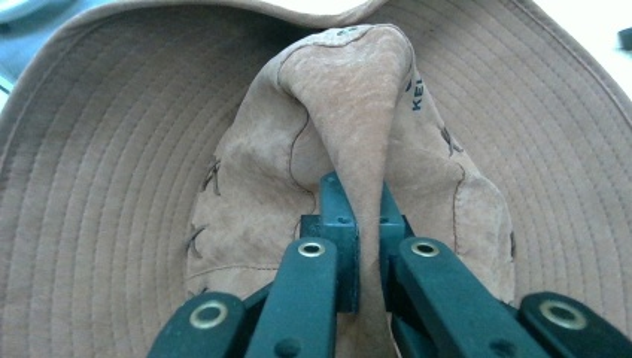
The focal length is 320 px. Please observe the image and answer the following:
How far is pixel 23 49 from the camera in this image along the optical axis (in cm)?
136.7
